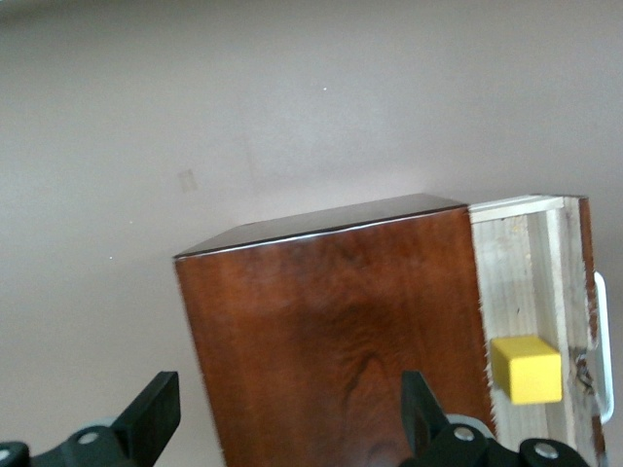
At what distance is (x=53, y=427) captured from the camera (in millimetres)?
609

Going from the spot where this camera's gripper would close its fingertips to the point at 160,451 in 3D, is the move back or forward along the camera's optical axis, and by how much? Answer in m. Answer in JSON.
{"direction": "back", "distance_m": 0.034}

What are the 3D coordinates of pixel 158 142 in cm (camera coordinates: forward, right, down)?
(52.1, -21.7, -13.2)

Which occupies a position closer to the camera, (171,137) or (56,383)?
(171,137)

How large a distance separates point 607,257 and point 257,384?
1.600 ft

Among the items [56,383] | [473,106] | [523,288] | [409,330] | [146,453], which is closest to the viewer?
[146,453]

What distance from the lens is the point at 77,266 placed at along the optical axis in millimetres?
560

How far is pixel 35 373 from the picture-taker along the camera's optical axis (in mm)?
595

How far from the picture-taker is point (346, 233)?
1.029 ft

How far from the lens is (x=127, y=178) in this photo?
533 mm

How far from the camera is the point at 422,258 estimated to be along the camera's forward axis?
31.2 centimetres

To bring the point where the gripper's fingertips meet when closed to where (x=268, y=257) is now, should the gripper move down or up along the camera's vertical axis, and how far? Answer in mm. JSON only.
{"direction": "up", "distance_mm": 46}

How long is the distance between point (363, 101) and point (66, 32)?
0.413 metres

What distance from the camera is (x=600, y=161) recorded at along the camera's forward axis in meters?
0.484

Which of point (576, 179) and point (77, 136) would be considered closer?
point (576, 179)

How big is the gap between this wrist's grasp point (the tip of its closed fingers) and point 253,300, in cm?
17.0

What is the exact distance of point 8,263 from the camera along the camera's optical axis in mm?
568

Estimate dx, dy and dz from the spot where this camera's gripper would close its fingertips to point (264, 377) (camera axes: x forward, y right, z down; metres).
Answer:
(0.176, -0.035, 0.065)

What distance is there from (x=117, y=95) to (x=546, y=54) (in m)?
0.565

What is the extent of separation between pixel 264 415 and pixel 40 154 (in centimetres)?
48.7

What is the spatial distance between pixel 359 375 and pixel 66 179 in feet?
1.618

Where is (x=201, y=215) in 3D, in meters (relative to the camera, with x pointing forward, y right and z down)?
(0.534, -0.159, -0.031)

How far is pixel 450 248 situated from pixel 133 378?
524 millimetres

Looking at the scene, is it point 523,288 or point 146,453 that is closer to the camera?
point 146,453

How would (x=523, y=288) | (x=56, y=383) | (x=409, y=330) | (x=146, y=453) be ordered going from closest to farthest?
1. (x=146, y=453)
2. (x=409, y=330)
3. (x=523, y=288)
4. (x=56, y=383)

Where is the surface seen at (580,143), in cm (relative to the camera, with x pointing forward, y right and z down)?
(48.2, 34.3, -12.2)

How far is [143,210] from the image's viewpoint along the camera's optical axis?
0.539 metres
